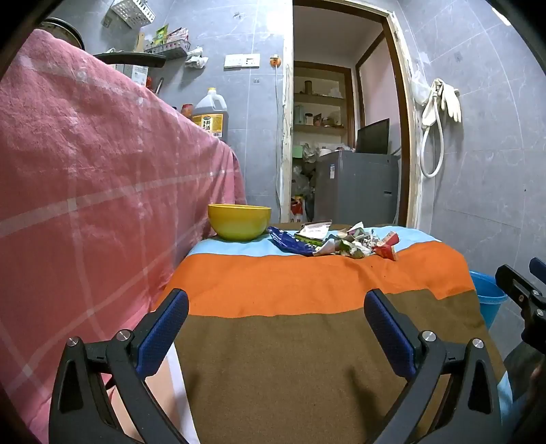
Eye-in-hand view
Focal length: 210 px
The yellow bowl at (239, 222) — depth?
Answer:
Approximately 0.391 m
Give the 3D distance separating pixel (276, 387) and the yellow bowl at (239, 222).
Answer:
Approximately 0.312 m
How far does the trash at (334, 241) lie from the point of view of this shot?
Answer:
Approximately 0.331 m
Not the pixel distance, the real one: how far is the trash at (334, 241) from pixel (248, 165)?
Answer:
Approximately 0.657 m
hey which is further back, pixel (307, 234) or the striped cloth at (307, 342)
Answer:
Pixel (307, 234)
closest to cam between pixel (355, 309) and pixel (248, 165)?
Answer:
Pixel (355, 309)
